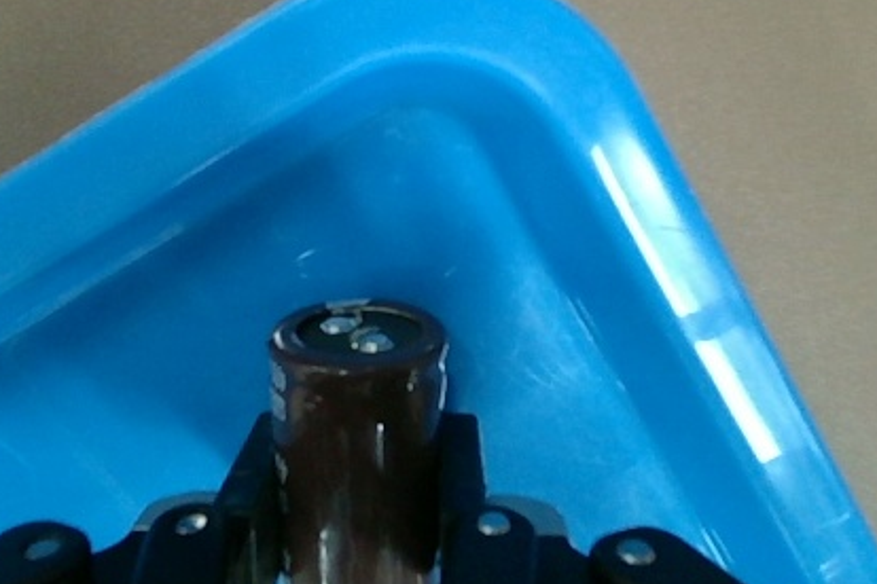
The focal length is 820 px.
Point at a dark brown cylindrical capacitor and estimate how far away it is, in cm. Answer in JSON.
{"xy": [359, 377], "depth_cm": 12.7}
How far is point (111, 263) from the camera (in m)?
0.150
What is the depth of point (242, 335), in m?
0.156
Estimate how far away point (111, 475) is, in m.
0.161
